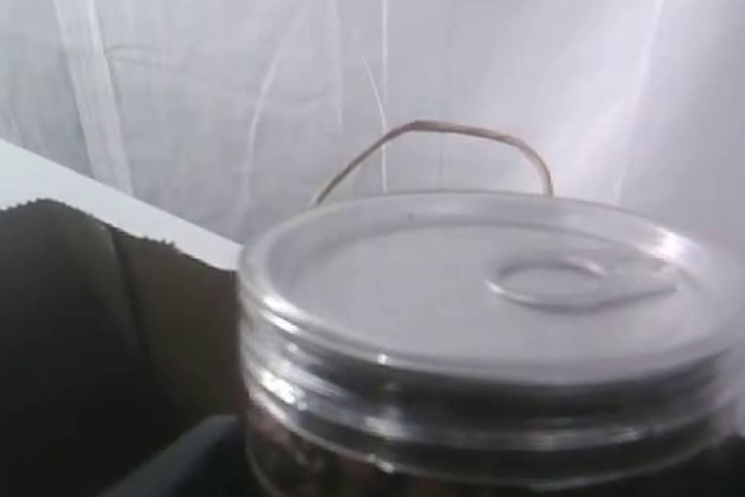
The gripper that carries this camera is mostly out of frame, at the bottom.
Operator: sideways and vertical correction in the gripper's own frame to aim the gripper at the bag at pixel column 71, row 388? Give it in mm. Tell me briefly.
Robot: You'd move 128 mm to the left and 50 mm down.
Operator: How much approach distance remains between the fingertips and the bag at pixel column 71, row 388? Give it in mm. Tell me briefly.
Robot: About 123 mm.
